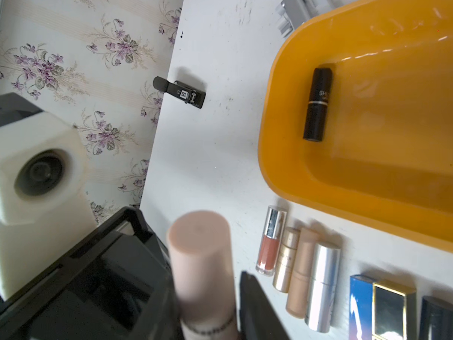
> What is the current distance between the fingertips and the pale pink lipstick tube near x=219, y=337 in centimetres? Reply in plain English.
The fingertips are 1.7 cm from the pale pink lipstick tube near x=219, y=337.
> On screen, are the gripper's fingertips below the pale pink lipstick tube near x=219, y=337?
No.
